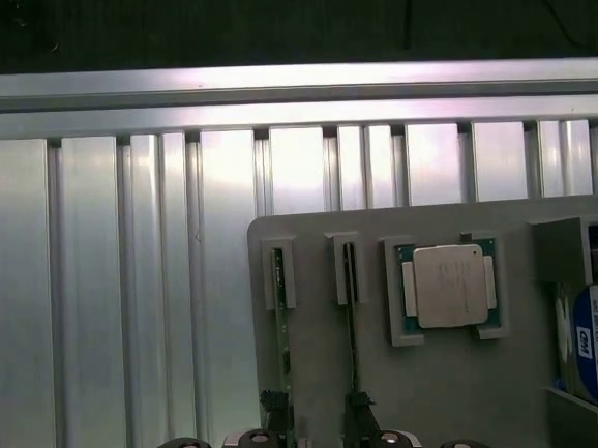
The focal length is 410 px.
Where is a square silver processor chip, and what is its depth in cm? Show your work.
Location: (450, 278)
Opposite edges: (447, 245), (453, 326)
Apparent size = √((453 − 447)² + (326 − 245)²) = 81 px
Physical size ≈ 4.3 cm
Distance from the camera = focal length × physical size / apparent size = 410 × 4.3 / 81 = 21.8 cm
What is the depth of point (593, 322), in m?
0.196
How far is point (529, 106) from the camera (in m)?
0.241
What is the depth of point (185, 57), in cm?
108.0
